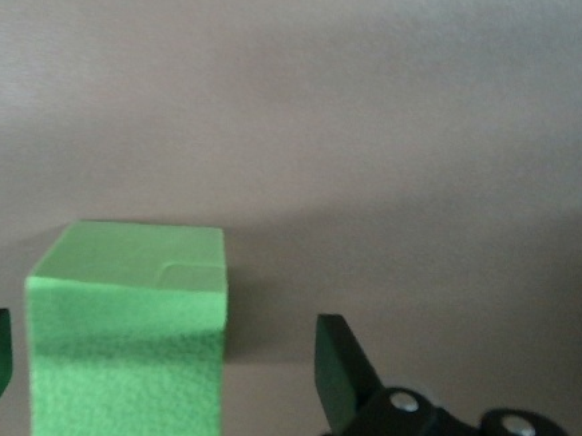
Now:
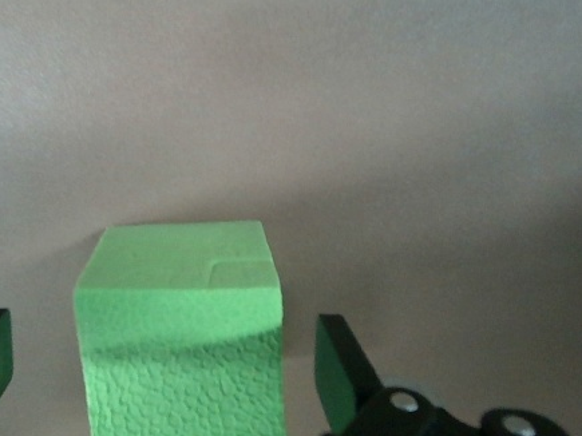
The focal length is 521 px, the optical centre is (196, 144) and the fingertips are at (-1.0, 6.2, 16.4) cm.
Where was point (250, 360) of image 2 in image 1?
[192, 361]
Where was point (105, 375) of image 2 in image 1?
[50, 362]
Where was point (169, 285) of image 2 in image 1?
[119, 281]
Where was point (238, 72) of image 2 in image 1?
[215, 88]
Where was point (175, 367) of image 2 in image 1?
[119, 361]
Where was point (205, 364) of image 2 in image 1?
[148, 361]
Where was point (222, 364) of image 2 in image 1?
[165, 362]
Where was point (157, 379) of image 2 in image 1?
[100, 371]
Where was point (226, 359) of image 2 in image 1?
[169, 358]
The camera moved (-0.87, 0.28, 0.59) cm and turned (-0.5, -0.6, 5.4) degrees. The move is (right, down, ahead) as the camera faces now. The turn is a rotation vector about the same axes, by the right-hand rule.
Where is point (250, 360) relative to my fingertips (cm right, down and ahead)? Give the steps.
In image 1: (192, 361)
Lens distortion: small
Without the rotation = (192, 361) rotated by (0.5, 0.6, -5.4) degrees = (218, 355)
Parallax in x = 218 - 250 = -32 px
Pixels from centre = 218 - 196 = 22 px
Depth = (focal length · move right - pixels from centre · move ahead) / parallax = (521 · (-0.87) - 22 · 0.59) / (-32) = (-453.27 - 12.98) / (-32) = -466.25 / (-32) = 14.6 cm
Right of the camera = (x - centre x) · depth / focal length = (250 - 196) · 14.6 / 521 = 1.5 cm
Down from the camera = (y - centre y) · depth / focal length = (360 - 144) · 14.6 / 521 = 6.1 cm
From the fingertips = (right, down, depth) - fingertips = (1.5, 6.1, 14.6) - (-1.0, 6.2, 16.4) = (2.5, -0.1, -1.8) cm
Between the fingers? maybe
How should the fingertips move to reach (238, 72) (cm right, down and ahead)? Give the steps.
In image 1: (215, 88)
Lens distortion: small
Without the rotation = (215, 88) rotated by (0.5, 0.6, -5.4) degrees = (215, 82)
Parallax in x = 215 - 238 = -23 px
Pixels from centre = 215 - 196 = 19 px
Depth = (focal length · move right - pixels from centre · move ahead) / parallax = (521 · (-0.87) - 19 · 0.59) / (-23) = (-453.27 - 11.21) / (-23) = -464.48 / (-23) = 20.2 cm
Right of the camera = (x - centre x) · depth / focal length = (238 - 196) · 20.2 / 521 = 1.6 cm
Down from the camera = (y - centre y) · depth / focal length = (72 - 144) · 20.2 / 521 = -2.8 cm
From the fingertips = (right, down, depth) - fingertips = (1.6, -2.8, 20.2) - (-1.0, 6.2, 16.4) = (2.6, -9.0, 3.8) cm
Between the fingers? no
